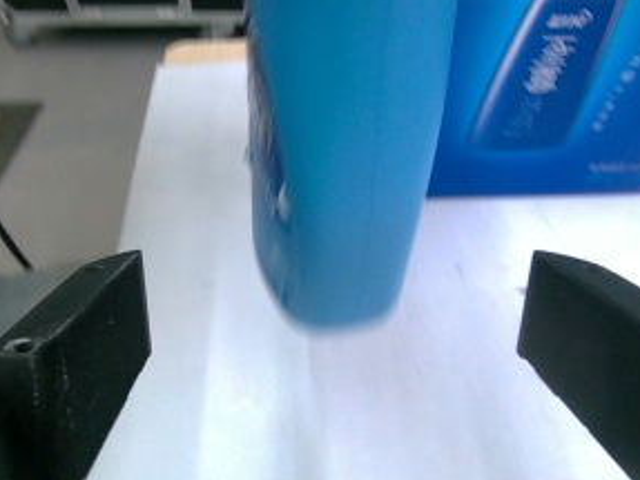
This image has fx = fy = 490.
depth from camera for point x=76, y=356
about 0.070 metres
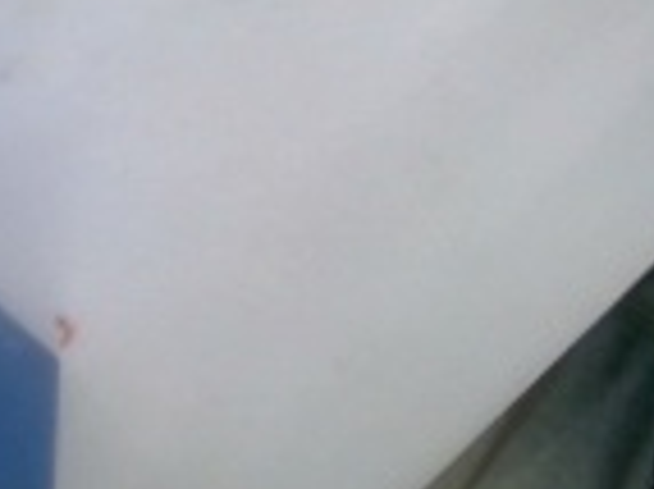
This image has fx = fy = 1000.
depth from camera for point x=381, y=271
about 0.374 metres
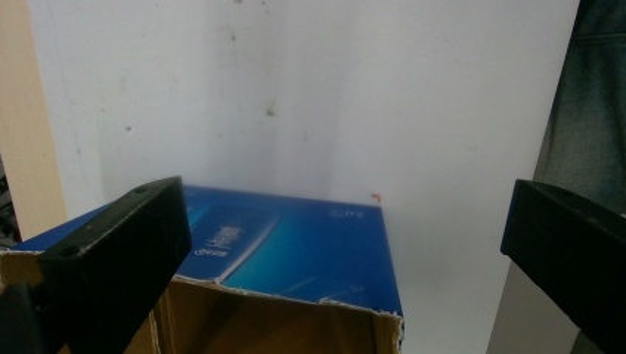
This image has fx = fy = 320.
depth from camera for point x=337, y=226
about 0.275 metres
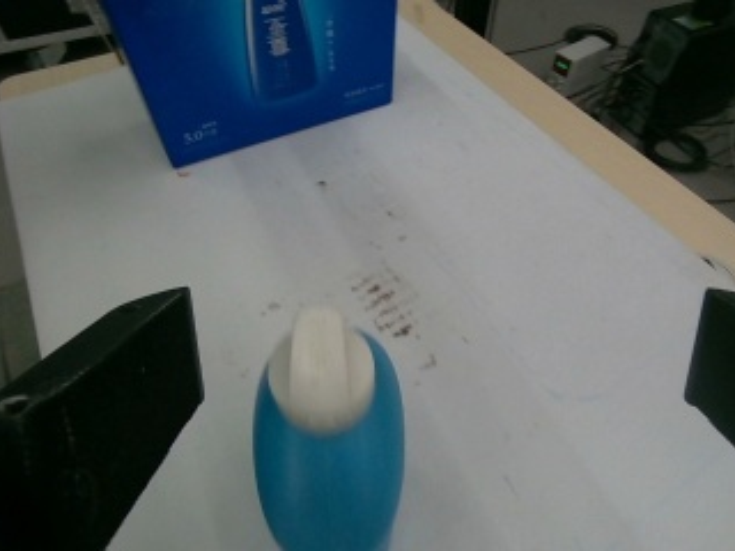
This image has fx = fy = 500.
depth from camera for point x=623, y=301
about 0.390 metres
